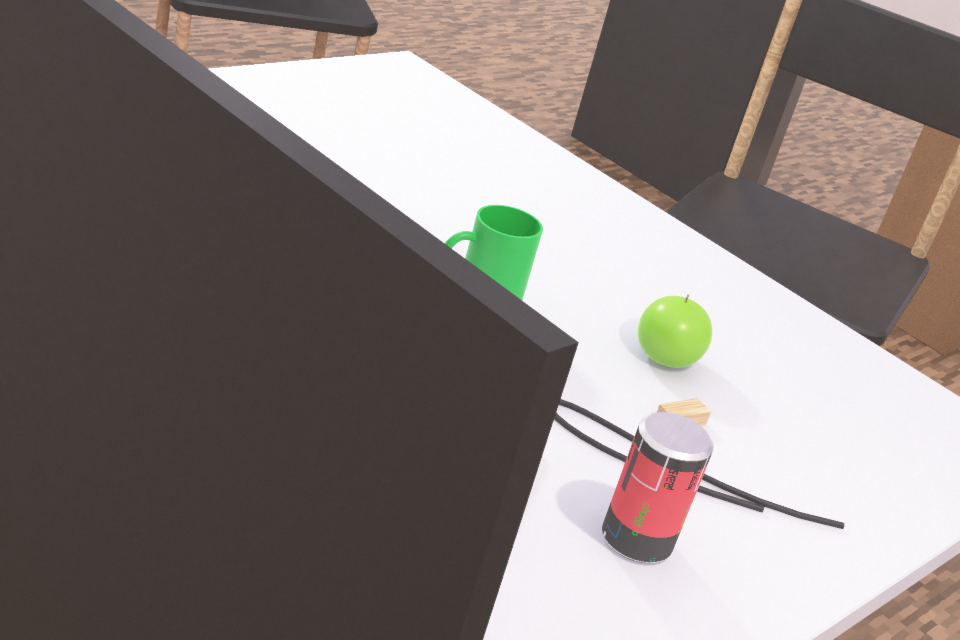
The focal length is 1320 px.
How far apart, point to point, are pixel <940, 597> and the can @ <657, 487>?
About 1.44 m.
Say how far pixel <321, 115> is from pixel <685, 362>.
About 0.68 m.
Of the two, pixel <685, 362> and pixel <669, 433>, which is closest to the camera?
Pixel <669, 433>.
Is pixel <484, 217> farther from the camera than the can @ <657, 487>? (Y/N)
Y.
